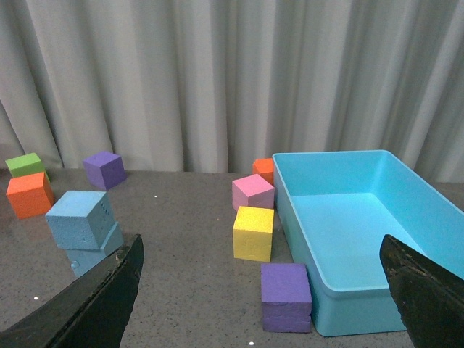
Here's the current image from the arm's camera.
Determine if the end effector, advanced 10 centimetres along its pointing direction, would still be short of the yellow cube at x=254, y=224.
yes
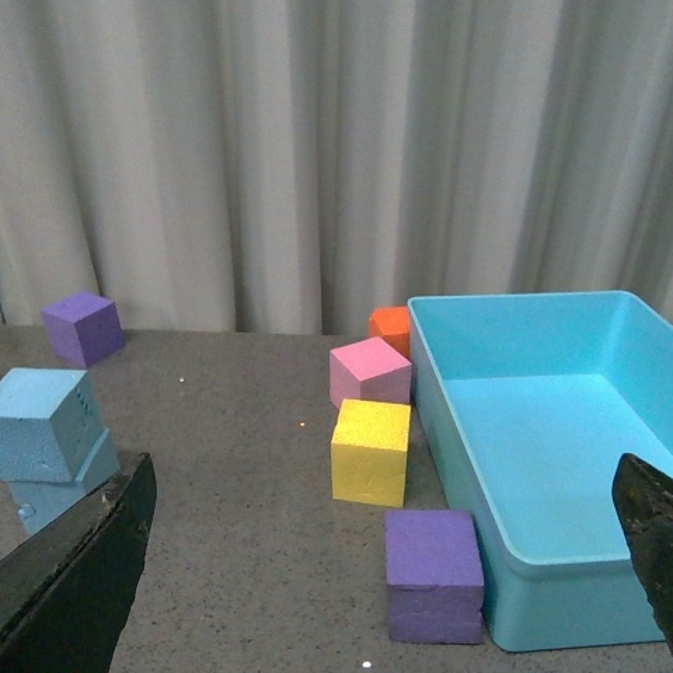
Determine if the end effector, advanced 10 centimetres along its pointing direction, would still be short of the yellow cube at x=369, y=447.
yes
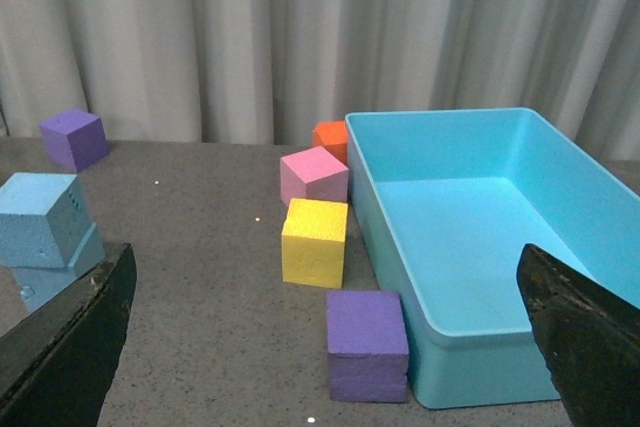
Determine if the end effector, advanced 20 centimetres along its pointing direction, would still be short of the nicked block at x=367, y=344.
no
